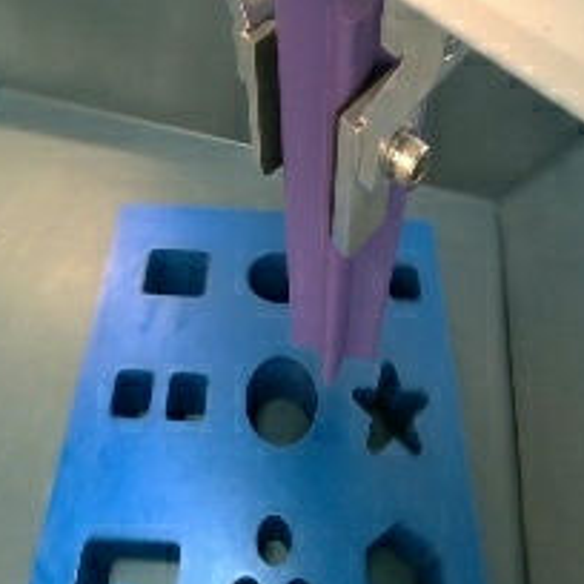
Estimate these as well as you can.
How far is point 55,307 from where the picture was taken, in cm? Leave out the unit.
34.6
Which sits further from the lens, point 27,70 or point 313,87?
point 27,70
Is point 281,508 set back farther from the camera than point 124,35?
No
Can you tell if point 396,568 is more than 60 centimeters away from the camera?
No
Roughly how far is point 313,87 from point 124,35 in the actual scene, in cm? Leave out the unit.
33.2
